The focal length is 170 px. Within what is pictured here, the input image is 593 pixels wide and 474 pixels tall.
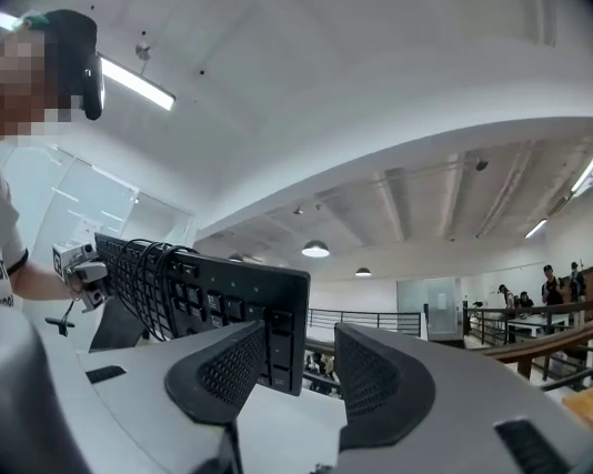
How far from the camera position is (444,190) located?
296.7 cm

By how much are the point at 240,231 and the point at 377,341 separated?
528.5 cm

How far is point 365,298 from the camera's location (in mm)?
5561

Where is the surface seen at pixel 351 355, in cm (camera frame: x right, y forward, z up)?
(3.0, 7.7, -6.5)

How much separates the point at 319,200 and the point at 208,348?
3.880m

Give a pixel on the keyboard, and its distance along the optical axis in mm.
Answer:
(201, 282), 128 mm

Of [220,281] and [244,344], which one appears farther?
[220,281]

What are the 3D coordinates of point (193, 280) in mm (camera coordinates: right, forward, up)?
(-89, 130, -37)

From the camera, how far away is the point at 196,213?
224.1 cm

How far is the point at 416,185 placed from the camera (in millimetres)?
3079

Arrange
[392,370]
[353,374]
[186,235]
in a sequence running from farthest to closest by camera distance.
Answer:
[186,235]
[353,374]
[392,370]

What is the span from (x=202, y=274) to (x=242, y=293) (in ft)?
0.135

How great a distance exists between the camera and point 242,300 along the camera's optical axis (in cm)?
11.7

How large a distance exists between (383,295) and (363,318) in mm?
1061

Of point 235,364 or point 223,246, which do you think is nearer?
point 235,364

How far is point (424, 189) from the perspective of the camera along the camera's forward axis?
122.14 inches

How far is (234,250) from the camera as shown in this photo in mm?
5436

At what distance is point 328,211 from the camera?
13.420 ft
